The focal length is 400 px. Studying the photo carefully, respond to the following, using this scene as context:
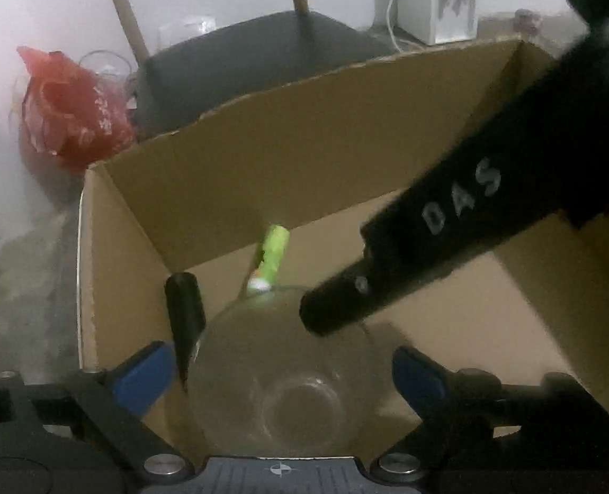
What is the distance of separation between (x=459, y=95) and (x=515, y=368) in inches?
7.26

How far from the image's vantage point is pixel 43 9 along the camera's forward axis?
3.279 ft

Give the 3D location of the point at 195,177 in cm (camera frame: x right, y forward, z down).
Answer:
(-6.5, 22.9, -4.2)

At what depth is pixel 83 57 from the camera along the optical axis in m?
1.21

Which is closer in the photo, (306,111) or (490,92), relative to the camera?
(306,111)

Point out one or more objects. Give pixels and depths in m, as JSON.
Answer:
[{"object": "open cardboard box", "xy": [281, 162], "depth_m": 0.245}, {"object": "chair", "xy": [260, 40], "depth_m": 0.617}, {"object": "red bag", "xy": [70, 114], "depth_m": 0.810}]

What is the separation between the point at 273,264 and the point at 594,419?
8.33 inches

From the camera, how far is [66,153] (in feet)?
2.74

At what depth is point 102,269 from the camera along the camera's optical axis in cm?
16.0

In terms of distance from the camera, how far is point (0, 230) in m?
0.98

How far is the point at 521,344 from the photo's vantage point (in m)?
0.21

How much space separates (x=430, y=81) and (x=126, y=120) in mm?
980

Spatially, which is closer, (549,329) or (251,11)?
(549,329)

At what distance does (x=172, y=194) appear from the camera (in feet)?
0.76

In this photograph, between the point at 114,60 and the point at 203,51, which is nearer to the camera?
the point at 203,51

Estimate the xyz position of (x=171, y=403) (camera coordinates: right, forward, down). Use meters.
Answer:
(-0.067, 0.183, 0.080)

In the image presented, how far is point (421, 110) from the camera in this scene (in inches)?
9.93

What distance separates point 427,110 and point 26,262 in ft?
3.68
